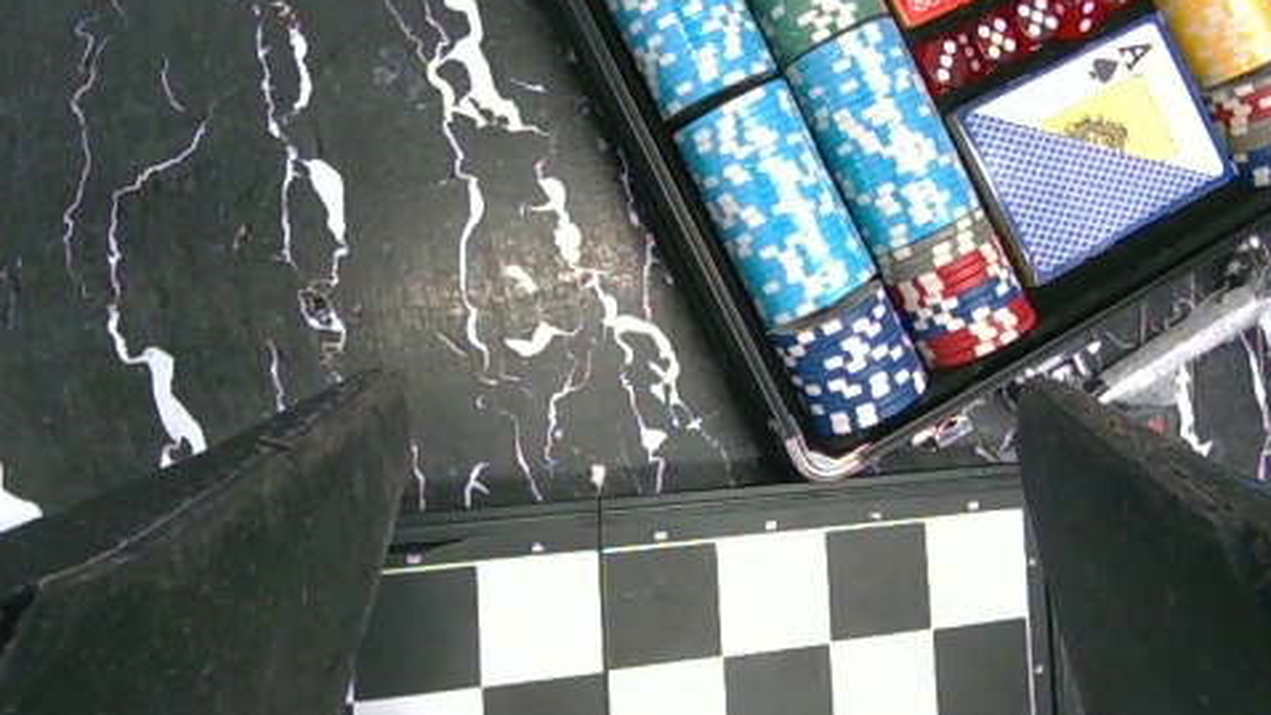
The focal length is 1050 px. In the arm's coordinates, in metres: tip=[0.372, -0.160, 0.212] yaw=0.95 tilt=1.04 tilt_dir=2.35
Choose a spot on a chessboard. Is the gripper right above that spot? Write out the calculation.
Chessboard: at (764, 697)
Going straight down, the gripper lands at: (552, 412)
Offset right in the image ≈ 0.065 m
Offset up in the image ≈ -0.087 m
Image right, in the arm's axes = (cos(yaw), sin(yaw)) = (cos(0.95), sin(0.95)) = (0.582, 0.813)
Image up, in the arm's axes = (-sin(yaw), cos(yaw)) = (-0.813, 0.582)
Move = offset right · image right + offset up · image up = 0.065 · (0.582, 0.813) + (-0.087) · (-0.813, 0.582) = (0.109, 0.002) m
New position = tip + move = (0.372, -0.160) + (0.109, 0.002) = (0.481, -0.158) m
Distance to move = √(0.109² + 0.002²) = 0.109 m
Lined up (within 0.02 m)? 0.109 ≥ 0.02, so no
